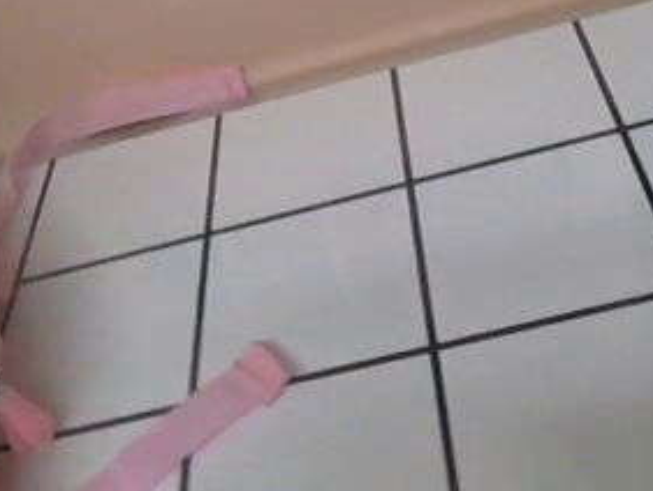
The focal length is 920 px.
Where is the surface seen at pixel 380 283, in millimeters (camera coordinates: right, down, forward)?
(24, 16, 386)

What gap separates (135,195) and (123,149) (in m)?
0.04

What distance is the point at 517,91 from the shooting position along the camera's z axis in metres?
0.45

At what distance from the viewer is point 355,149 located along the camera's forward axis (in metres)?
0.46

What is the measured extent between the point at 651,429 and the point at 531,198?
0.13 m

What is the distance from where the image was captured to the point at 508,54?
1.548ft

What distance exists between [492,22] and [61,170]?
0.834 feet

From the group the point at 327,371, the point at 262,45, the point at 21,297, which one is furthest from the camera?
the point at 262,45

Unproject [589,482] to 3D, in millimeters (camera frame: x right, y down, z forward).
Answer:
(86, 78, 292)

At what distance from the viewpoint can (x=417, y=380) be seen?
343 millimetres

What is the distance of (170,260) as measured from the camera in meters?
0.44

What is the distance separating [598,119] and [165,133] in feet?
0.78

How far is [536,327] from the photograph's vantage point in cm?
34.3

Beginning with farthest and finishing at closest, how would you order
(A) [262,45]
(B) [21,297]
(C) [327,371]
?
(A) [262,45], (B) [21,297], (C) [327,371]

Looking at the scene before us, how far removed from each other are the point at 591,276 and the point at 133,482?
193mm

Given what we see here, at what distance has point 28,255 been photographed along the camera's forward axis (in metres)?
0.47

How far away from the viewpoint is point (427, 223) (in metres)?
0.40

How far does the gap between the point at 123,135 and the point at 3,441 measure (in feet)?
0.69

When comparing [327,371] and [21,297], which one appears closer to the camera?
[327,371]

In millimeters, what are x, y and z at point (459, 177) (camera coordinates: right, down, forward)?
(62, -31, 417)

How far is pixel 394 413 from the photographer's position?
336 mm

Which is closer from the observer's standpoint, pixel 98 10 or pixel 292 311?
pixel 292 311
